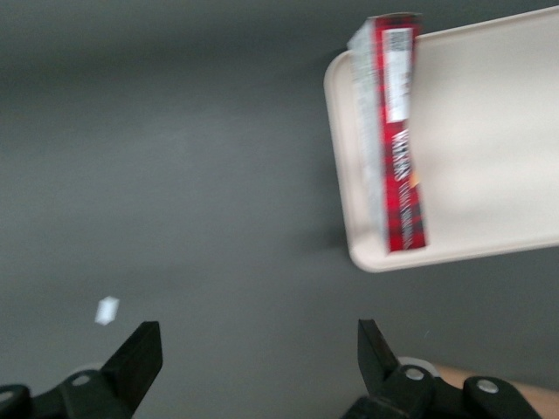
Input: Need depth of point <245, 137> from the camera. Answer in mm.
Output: 413 millimeters
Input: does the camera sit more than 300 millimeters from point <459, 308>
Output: yep
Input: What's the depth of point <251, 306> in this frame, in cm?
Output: 47 centimeters
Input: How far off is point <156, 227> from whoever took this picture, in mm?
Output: 447 millimeters
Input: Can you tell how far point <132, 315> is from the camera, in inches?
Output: 19 inches
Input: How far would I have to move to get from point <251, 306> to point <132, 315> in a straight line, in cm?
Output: 17 centimeters
